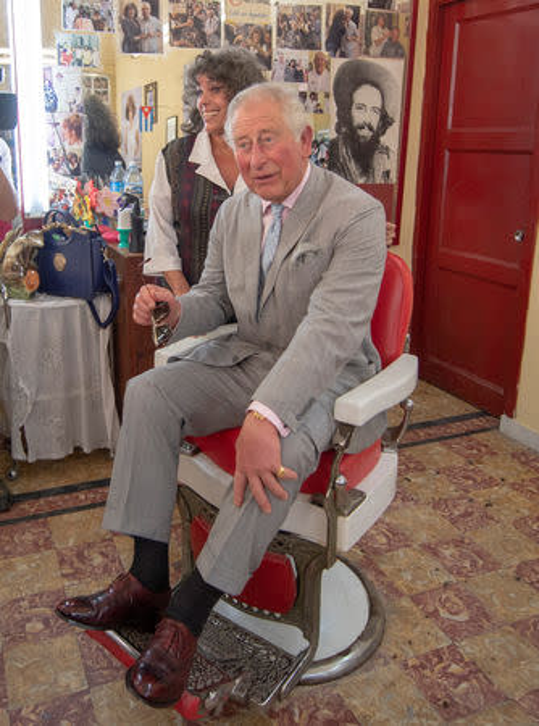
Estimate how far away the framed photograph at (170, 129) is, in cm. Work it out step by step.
Endpoints: (171, 116), (170, 141)
True size: about 11.8 cm
Apparent size = sqrt((171 - 170)^2 + (141 - 116)^2) = 25 px
Focal length: about 690 px
Distance from the camera = focal length * true size / apparent size = 690 * 11.8 / 25 = 325.7 cm
